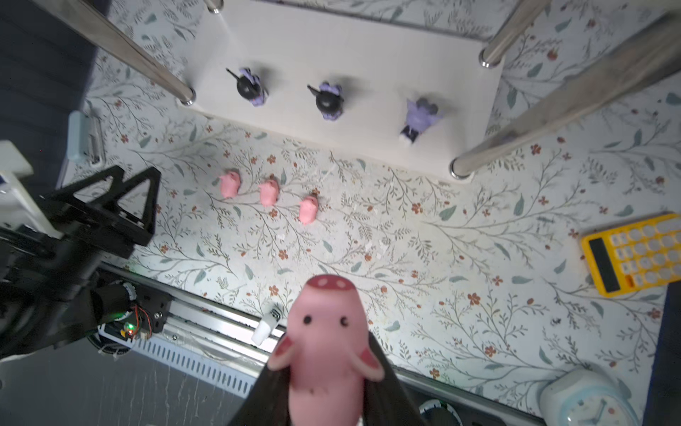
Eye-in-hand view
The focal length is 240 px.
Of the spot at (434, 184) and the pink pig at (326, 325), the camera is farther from the spot at (434, 184).
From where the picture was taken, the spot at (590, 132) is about 37.9 cm away.
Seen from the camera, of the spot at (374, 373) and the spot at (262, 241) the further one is the spot at (262, 241).
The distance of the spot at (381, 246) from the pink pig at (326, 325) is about 35.4 cm.
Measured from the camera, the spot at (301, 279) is 43.1 cm away.
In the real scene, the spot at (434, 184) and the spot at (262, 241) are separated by 32.2 cm, point to point.
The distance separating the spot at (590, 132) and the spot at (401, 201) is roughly 30.9 cm.
